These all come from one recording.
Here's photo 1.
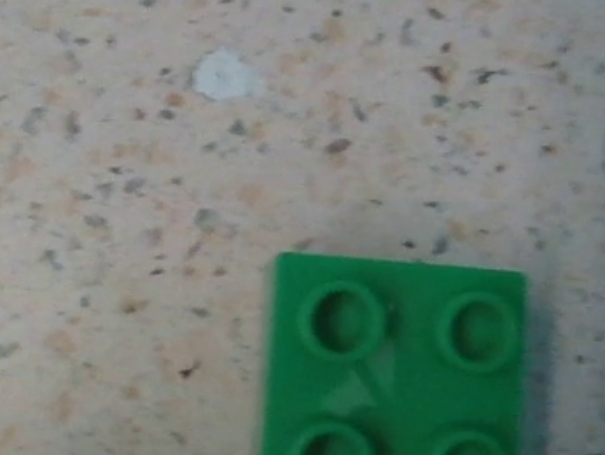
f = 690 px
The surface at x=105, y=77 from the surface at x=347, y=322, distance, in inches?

2.0

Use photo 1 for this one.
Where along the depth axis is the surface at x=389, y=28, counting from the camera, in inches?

4.2

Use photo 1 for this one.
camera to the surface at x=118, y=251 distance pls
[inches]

3.9

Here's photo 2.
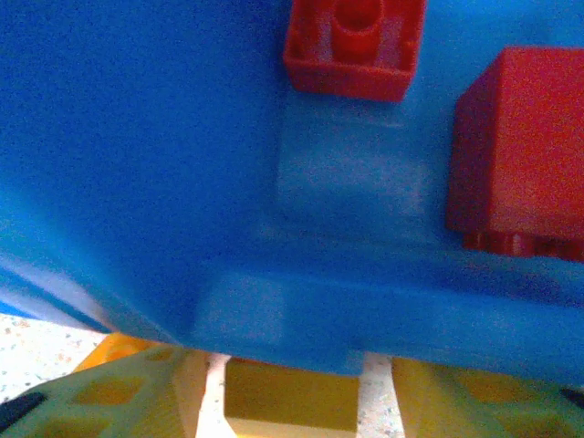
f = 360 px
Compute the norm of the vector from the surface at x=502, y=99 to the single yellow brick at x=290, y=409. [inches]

3.2

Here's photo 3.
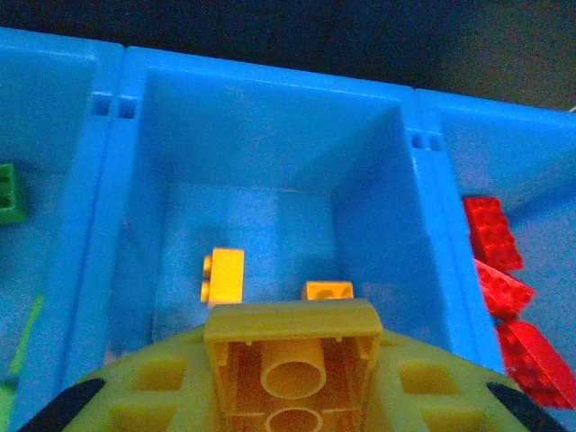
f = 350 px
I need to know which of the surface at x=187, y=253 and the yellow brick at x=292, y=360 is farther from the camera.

surface at x=187, y=253

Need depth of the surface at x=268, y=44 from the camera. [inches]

10.0

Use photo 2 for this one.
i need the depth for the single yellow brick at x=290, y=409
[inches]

3.2

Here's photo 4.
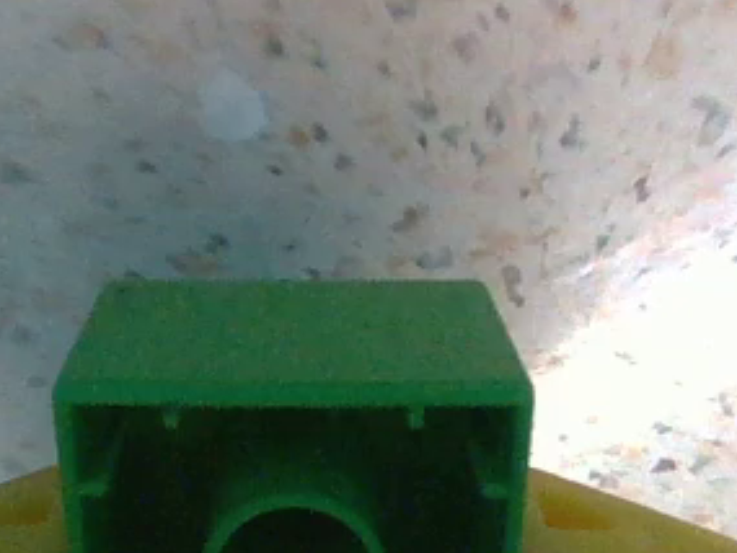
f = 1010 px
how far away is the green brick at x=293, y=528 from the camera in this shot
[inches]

3.5

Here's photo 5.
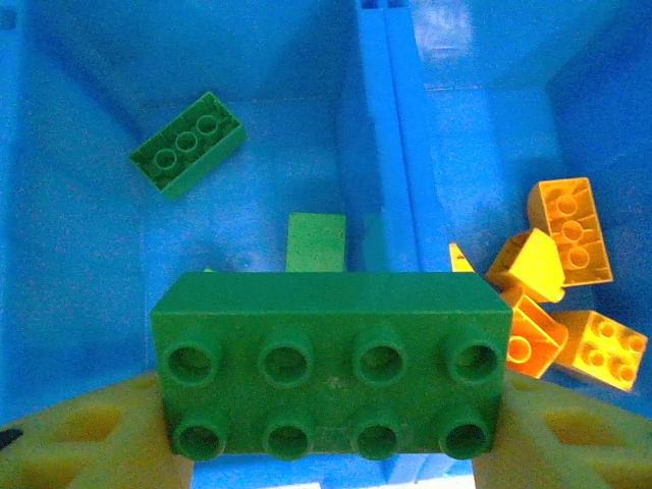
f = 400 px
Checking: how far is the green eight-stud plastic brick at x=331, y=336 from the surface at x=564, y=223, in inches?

8.7

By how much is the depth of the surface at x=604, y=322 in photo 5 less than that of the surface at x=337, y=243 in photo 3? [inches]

2.5

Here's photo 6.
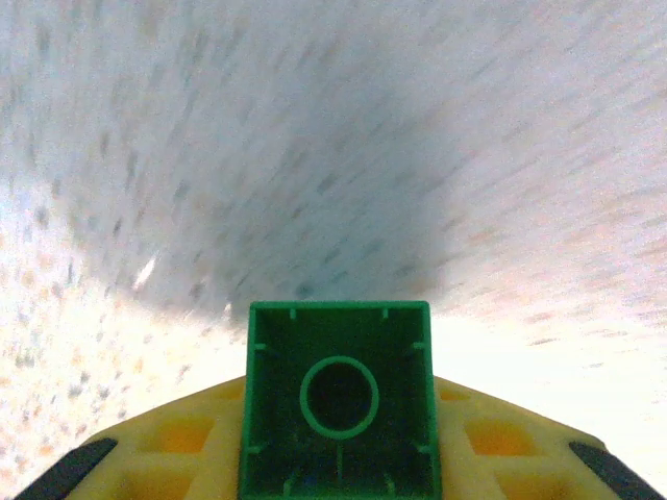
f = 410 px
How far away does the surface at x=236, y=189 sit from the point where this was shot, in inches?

3.8

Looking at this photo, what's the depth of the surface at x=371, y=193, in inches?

3.8

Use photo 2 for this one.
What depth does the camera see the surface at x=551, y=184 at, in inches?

2.8

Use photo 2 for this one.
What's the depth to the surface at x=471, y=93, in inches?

3.5

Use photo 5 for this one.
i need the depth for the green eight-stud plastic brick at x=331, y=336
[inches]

2.7

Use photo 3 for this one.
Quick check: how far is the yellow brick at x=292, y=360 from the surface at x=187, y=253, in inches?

7.3

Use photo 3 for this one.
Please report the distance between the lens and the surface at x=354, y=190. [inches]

9.6

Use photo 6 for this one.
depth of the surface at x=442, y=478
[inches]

2.6

